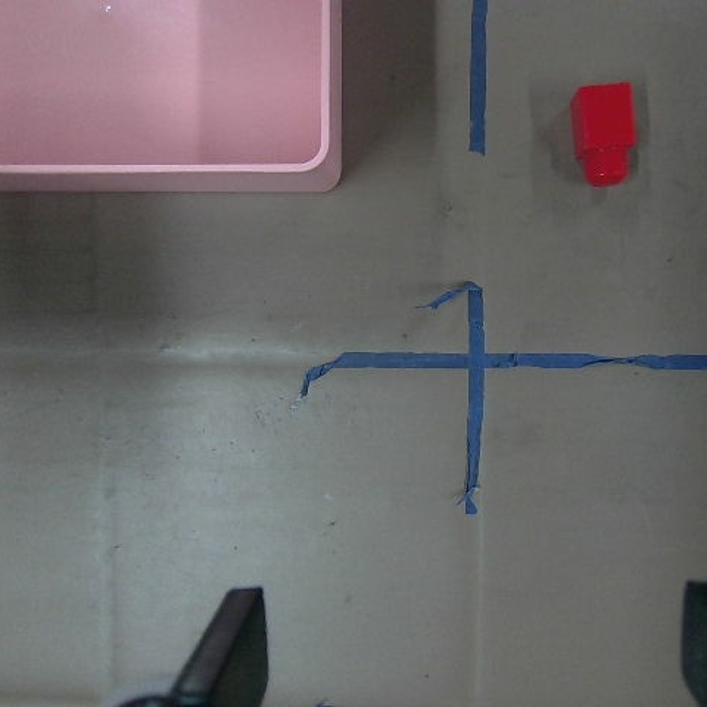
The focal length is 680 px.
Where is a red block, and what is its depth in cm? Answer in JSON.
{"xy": [601, 109], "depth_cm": 40.8}
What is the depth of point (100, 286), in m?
0.453
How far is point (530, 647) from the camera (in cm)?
45.5
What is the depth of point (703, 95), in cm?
43.7
